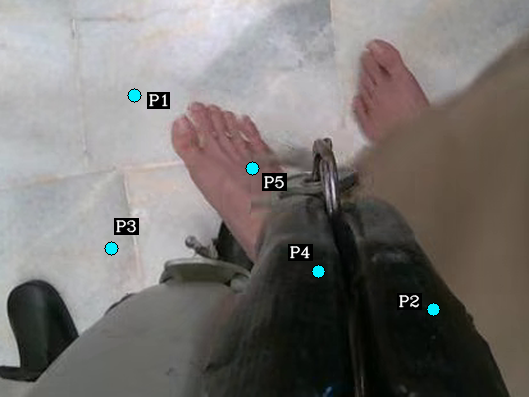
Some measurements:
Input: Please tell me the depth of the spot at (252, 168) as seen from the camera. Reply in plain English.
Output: Depth: 21.6 inches.
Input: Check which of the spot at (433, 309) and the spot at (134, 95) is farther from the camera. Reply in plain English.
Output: The spot at (134, 95), it's more distant.
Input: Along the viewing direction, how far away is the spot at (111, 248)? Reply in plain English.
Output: Depth: 27.0 inches.
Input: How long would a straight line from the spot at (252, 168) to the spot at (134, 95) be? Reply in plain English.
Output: Around 8.6 inches.
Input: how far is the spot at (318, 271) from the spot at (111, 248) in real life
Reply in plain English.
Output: About 25.7 inches apart.
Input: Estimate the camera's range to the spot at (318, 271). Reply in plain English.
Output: Its depth is about 2.7 inches.
